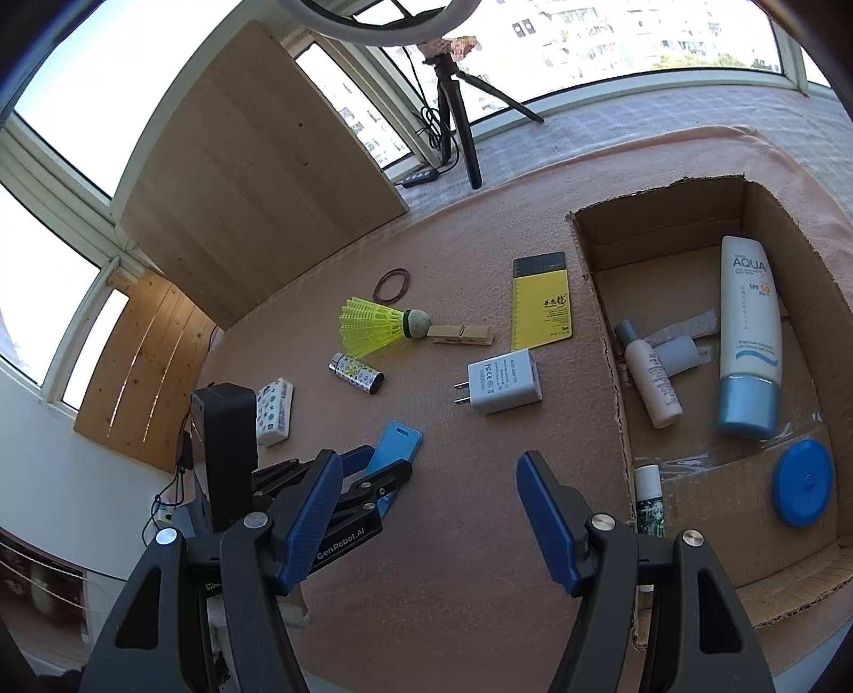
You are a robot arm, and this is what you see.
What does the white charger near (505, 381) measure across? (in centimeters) Roughly 4.9 cm.
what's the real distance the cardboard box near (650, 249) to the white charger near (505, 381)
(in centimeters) roughly 15.8 cm
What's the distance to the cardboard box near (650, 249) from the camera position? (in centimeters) 20.0 cm.
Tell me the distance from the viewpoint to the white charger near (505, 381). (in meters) The camera is 0.219 m from the white charger near (505, 381).
